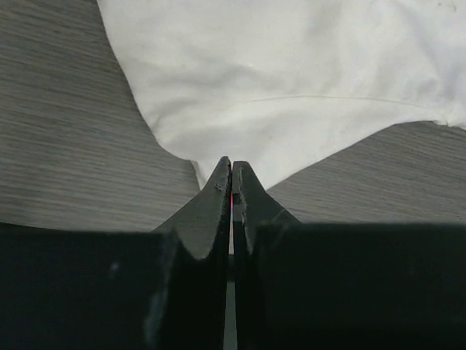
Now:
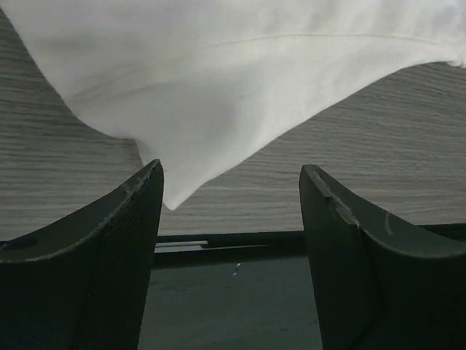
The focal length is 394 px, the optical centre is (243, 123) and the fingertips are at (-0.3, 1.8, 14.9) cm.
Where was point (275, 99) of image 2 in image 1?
[295, 142]
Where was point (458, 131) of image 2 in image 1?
[447, 193]
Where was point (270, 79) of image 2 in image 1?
[292, 127]
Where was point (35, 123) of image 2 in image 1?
[116, 148]
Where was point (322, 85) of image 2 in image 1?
[332, 134]
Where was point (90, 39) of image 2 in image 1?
[172, 92]
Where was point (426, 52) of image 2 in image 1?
[413, 112]
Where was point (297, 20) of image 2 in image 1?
[313, 86]
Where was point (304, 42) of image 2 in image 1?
[318, 101]
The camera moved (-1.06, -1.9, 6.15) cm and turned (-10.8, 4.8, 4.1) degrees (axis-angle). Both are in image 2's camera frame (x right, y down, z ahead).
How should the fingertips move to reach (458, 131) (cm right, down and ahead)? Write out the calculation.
Match in image 1: (447, 193)
Lens distortion: small
With the camera's turn undone = (447, 193) rotated by (10.8, -4.8, -4.1) degrees = (406, 104)
Parallax in x = 406 - 458 = -52 px
Pixels from centre = 406 - 243 = 163 px
Depth = (focal length * move right - pixels from centre * move ahead) / parallax = (394 * (-1.06) - 163 * 6.15) / (-52) = (-417.64 - 1002.45) / (-52) = -1420.09 / (-52) = 27.3 cm
Right of the camera: about 15.1 cm
Down from the camera: about 0.6 cm
From the fingertips = (right, down, depth) - fingertips = (15.1, 0.6, 27.3) - (-0.3, 1.8, 14.9) = (15.4, -1.2, 12.4) cm
Between the fingers? no
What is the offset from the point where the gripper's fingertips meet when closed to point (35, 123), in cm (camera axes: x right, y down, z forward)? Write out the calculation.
Match in image 1: (116, 148)
Lens distortion: small
With the camera's turn undone = (116, 148) rotated by (10.8, -4.8, -4.1) degrees = (77, 84)
Parallax in x = 77 - 35 = 42 px
Pixels from centre = 77 - 243 = -166 px
Depth = (focal length * move right - pixels from centre * move ahead) / parallax = (394 * (-1.06) - (-166) * 6.15) / 42 = (-417.64 - (-1020.9)) / 42 = 603.26 / 42 = 14.4 cm
Right of the camera = (x - centre x) * depth / focal length = (35 - 243) * 14.4 / 394 = -7.6 cm
Down from the camera = (y - centre y) * depth / focal length = (123 - 123) * 14.4 / 394 = 0.0 cm
From the fingertips = (right, down, depth) - fingertips = (-7.6, 0.0, 14.4) - (-0.3, 1.8, 14.9) = (-7.3, -1.8, -0.5) cm
Between the fingers? no
